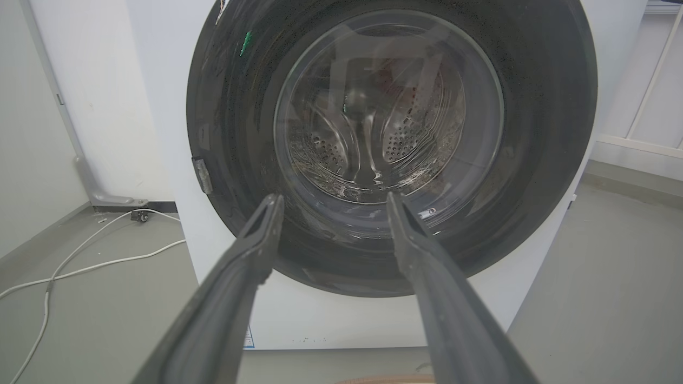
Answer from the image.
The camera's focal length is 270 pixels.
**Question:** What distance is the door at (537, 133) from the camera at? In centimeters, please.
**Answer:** 32.5

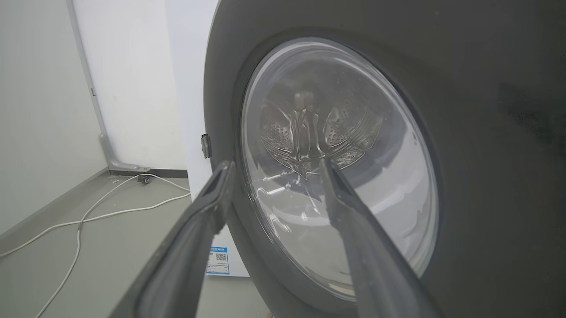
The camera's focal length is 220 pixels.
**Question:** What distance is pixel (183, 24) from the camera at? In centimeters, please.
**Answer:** 37.4

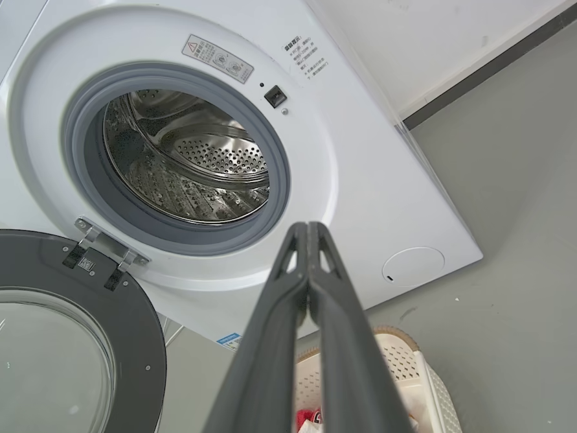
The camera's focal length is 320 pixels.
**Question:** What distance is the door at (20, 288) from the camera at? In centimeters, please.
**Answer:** 47.6

